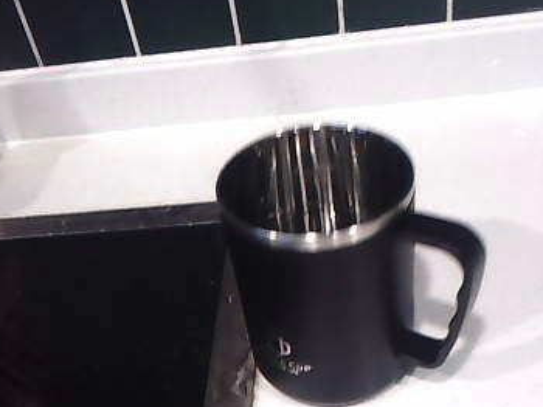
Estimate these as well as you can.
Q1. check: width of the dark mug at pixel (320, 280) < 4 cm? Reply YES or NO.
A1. NO

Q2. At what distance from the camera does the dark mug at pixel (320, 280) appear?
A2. 0.283 m

